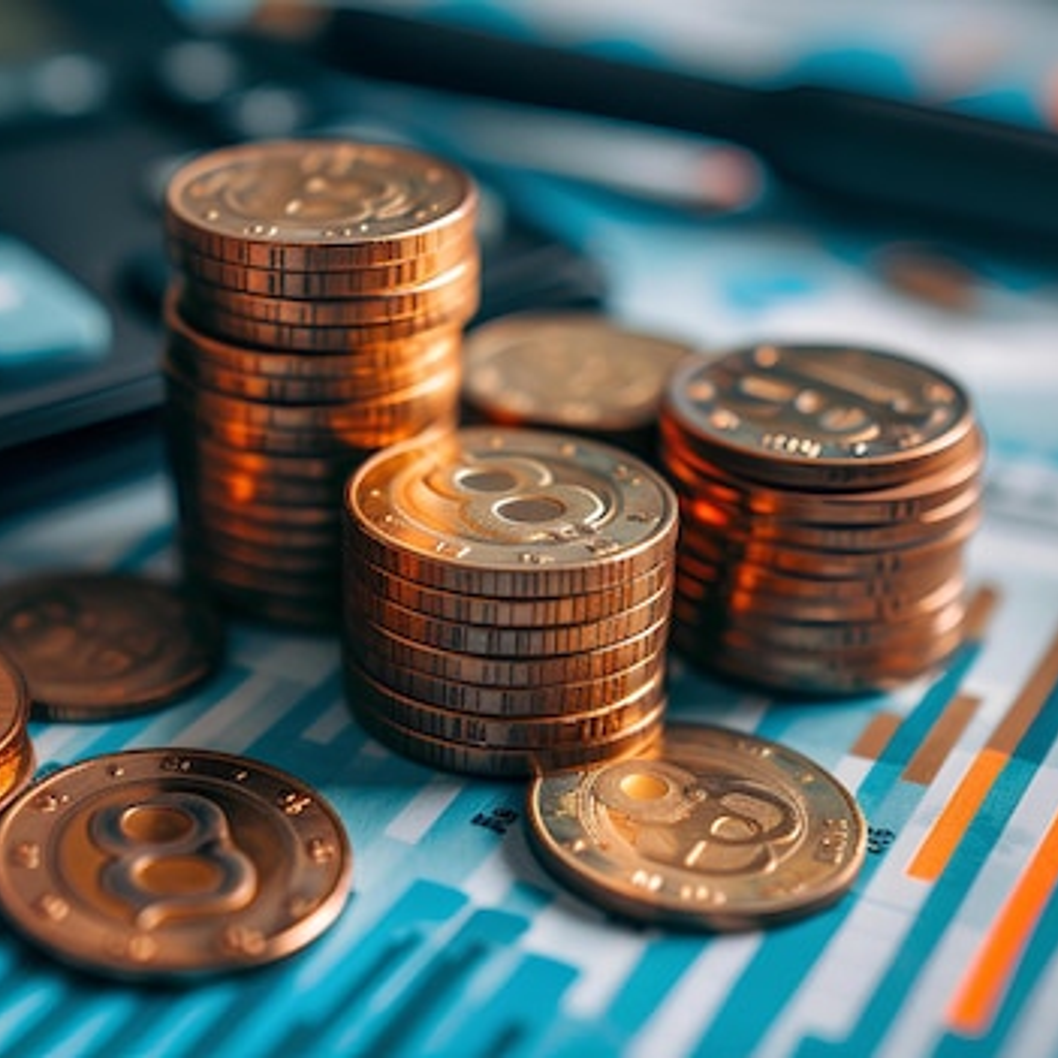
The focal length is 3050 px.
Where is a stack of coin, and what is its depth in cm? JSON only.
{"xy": [302, 351], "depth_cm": 20.0}
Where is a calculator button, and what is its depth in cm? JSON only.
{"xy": [10, 308], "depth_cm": 22.0}
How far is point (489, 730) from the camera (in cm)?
19.1
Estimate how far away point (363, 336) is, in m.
0.199
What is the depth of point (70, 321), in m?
0.219
